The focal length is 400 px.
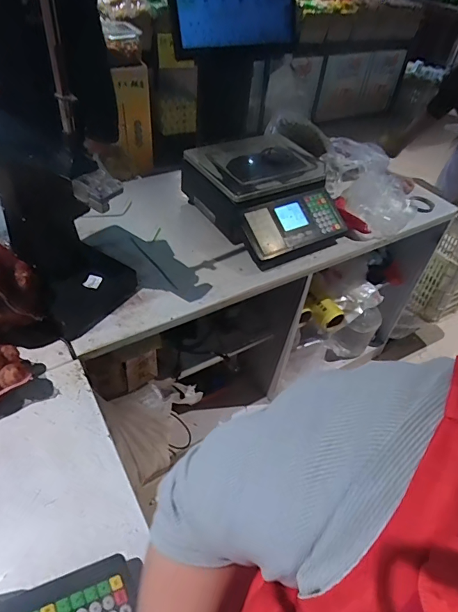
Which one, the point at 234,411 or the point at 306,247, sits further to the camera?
the point at 234,411

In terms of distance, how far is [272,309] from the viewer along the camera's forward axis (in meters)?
1.289

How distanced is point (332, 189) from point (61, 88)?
3.252 ft

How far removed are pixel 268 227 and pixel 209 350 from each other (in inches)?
19.04

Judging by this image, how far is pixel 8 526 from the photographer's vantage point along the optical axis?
0.586m

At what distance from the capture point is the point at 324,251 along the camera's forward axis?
3.552 ft

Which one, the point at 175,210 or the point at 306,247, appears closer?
the point at 306,247

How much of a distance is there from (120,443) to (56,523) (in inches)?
14.69

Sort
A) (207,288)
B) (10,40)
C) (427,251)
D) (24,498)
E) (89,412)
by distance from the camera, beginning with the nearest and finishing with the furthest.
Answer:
(24,498) < (89,412) < (207,288) < (10,40) < (427,251)

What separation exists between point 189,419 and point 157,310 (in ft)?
2.151

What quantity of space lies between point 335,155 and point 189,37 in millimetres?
589

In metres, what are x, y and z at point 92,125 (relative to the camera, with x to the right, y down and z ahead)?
(-0.481, -0.633, 1.411)

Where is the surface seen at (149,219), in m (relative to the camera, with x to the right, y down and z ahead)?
(-0.226, -0.246, 1.148)

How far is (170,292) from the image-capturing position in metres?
0.958

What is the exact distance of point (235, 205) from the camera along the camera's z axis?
101.8cm

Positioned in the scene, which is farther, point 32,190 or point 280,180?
point 280,180

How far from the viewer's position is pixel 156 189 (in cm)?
125.1

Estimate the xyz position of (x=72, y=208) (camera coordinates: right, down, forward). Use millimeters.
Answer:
(-317, -196, 812)

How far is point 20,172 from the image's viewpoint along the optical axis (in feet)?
2.384

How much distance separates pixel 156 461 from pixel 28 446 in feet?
1.624

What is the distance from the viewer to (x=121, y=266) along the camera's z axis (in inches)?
36.33

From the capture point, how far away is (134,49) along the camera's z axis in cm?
241.3

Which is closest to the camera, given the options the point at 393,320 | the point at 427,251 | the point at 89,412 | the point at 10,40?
the point at 89,412
